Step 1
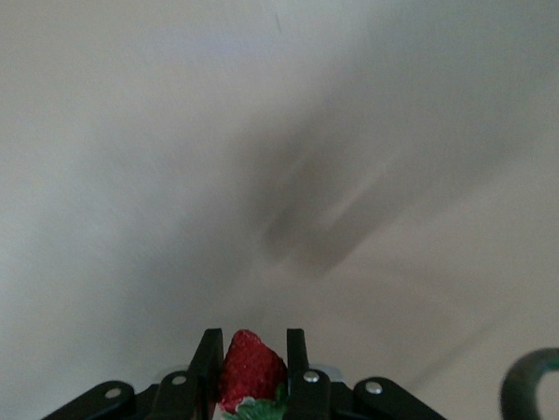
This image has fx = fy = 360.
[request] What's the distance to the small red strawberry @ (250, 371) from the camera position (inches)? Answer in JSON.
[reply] {"answer_in": 5.6}
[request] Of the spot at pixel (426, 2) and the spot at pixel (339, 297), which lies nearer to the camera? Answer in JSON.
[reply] {"answer": "spot at pixel (426, 2)"}
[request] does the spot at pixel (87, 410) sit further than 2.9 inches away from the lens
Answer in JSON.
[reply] {"answer": true}
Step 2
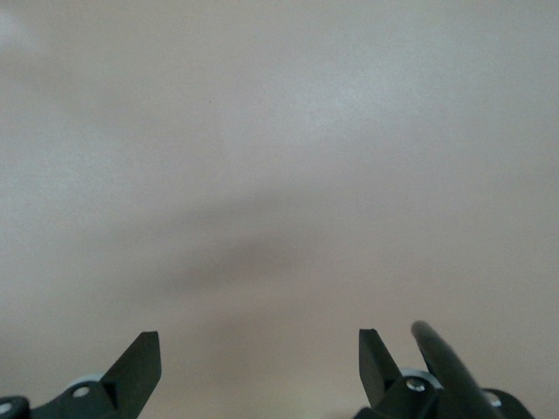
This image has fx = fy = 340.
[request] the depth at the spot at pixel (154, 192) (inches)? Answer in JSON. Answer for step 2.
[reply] {"answer_in": 23.8}
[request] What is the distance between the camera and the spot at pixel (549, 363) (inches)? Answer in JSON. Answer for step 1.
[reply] {"answer_in": 8.9}
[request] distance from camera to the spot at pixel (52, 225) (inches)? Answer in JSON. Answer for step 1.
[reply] {"answer_in": 7.6}
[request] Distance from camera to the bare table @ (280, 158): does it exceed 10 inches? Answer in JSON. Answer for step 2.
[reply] {"answer": true}
